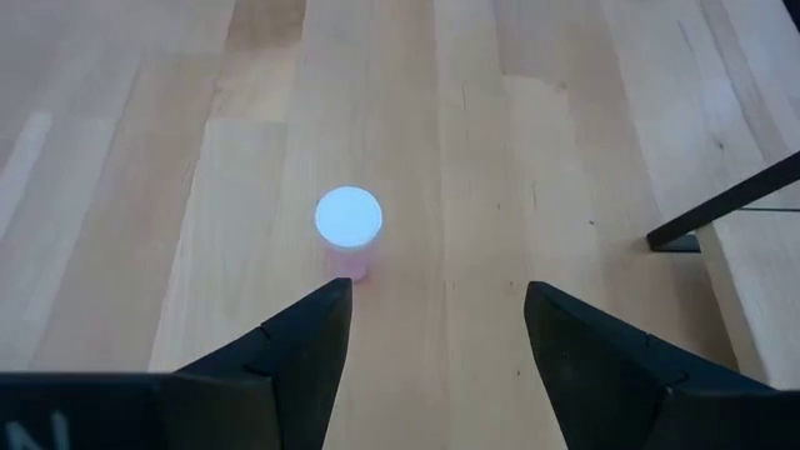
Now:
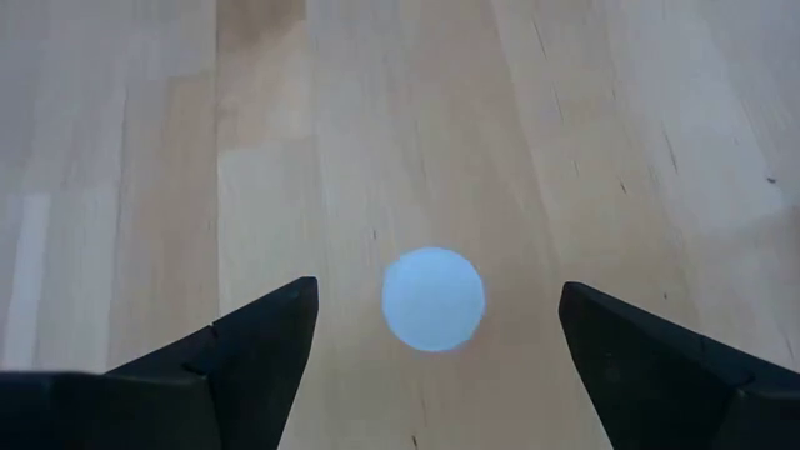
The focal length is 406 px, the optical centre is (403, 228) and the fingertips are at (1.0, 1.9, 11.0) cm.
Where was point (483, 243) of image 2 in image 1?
[395, 230]
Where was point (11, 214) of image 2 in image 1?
[12, 126]
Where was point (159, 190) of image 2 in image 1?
[151, 135]
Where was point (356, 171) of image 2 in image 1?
[314, 160]
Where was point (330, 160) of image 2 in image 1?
[296, 146]
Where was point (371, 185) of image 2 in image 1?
[323, 173]
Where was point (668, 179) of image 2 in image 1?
[528, 209]
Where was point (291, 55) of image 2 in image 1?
[286, 63]
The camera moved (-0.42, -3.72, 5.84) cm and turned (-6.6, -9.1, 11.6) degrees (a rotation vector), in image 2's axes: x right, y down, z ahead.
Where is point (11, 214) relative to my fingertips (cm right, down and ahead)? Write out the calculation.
Same point in image 1: (12, 126)
Lens distortion: small
With the camera's turn undone = (12, 126) rotated by (6.6, 9.1, -11.6) degrees = (99, 159)
Disparity in x = 99 − 11 = 88 px
Pixels from centre = 99 − 403 = -304 px
Depth = (focal length × move right − pixels from centre × move ahead) / disparity = (406 × (-0.42) − (-304) × 5.84) / 88 = (-170.52 − (-1775.36)) / 88 = 1604.84 / 88 = 18.2 cm
Right of the camera ≈ -17.8 cm
Down from the camera ≈ -0.7 cm
Offset = (right, down, depth) − fingertips = (-17.8, -0.7, 18.2) − (1.0, 1.9, 11.0) = (-18.8, -2.6, 7.2) cm
Between the fingers? no
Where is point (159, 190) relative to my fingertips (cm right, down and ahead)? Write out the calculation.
Same point in image 1: (151, 135)
Lens distortion: small
With the camera's turn undone = (151, 135) rotated by (6.6, 9.1, -11.6) degrees = (211, 139)
Disparity in x = 211 − 159 = 52 px
Pixels from centre = 211 − 403 = -192 px
Depth = (focal length × move right − pixels from centre × move ahead) / disparity = (406 × (-0.42) − (-192) × 5.84) / 52 = (-170.52 − (-1121.28)) / 52 = 950.76 / 52 = 18.3 cm
Right of the camera ≈ -11.2 cm
Down from the camera ≈ -1.7 cm
Offset = (right, down, depth) − fingertips = (-11.2, -1.7, 18.3) − (1.0, 1.9, 11.0) = (-12.2, -3.6, 7.3) cm
Between the fingers? no
